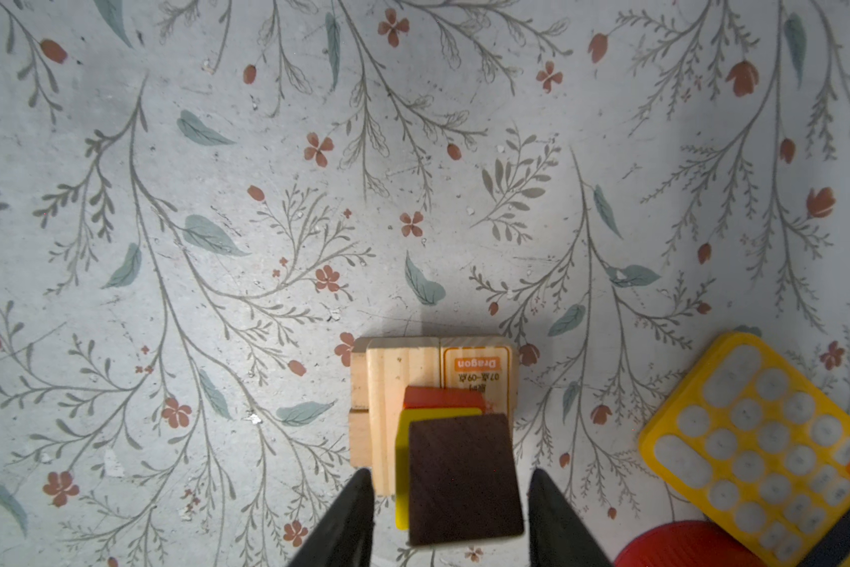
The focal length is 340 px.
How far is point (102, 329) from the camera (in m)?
0.168
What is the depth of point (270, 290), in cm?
17.0
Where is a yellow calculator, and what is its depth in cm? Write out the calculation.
Location: (749, 441)
Endpoints: (725, 530), (832, 402)
Apparent span = √((832 - 725)² + (530 - 402)²) = 167 px
Actual span ≈ 8.5 cm
Distance = focal length × actual span / apparent span = 340 × 8.5 / 167 = 17.3 cm
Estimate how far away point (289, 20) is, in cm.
15.3
